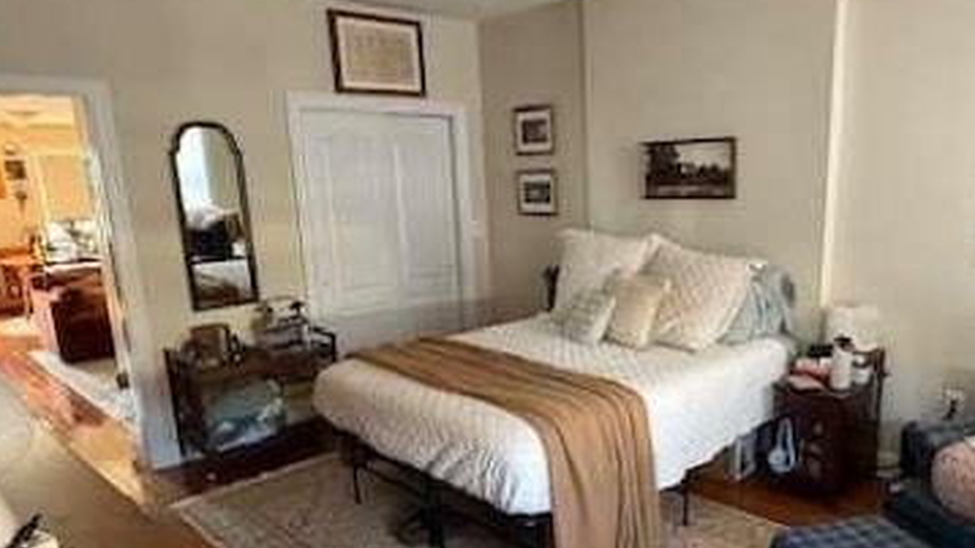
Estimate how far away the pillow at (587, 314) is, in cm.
348.4
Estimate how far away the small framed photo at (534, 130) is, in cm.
476.6
